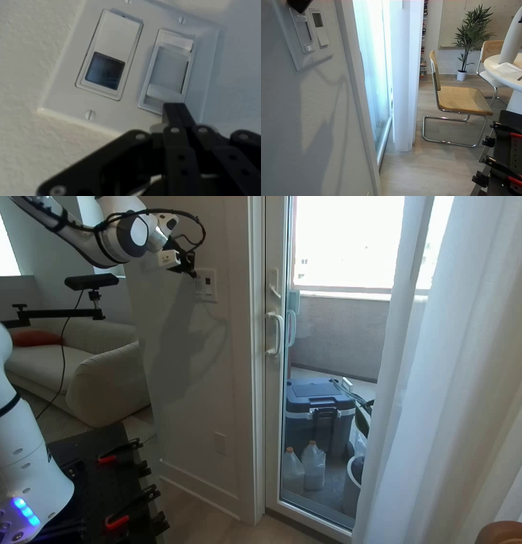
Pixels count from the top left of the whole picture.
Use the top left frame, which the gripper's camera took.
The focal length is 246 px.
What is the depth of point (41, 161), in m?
0.16
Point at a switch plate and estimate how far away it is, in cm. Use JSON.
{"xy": [139, 69], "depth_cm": 18.4}
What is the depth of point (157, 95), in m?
0.18
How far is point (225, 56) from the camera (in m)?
0.21
